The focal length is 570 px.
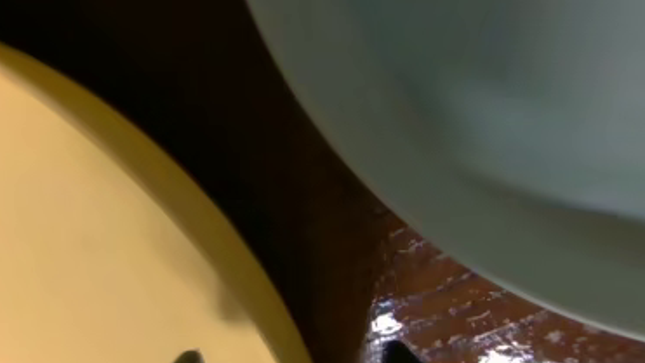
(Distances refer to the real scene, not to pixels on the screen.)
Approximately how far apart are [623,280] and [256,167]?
0.252 feet

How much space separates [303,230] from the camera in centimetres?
13.1

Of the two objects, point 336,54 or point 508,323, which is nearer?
point 336,54

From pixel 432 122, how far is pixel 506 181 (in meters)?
0.019

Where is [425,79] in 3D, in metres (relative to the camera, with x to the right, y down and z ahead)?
(0.020, -0.020, 0.112)

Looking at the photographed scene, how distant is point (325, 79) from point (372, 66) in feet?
0.036

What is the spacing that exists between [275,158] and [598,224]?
0.067 metres

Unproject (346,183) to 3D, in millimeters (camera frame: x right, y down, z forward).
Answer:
(5, 0, 126)

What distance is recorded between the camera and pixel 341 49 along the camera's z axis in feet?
0.353

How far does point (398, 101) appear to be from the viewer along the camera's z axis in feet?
0.367

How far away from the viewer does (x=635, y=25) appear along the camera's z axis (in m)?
0.105

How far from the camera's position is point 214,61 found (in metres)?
0.122

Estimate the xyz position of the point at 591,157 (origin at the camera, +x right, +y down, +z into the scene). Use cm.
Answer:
(5.2, -0.5, 11.3)

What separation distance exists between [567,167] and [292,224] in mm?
59

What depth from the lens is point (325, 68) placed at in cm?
10.5

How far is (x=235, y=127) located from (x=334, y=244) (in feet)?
0.115

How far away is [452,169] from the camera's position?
0.113 m

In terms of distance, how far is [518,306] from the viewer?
12.9cm

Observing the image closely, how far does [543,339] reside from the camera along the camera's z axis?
0.130 metres
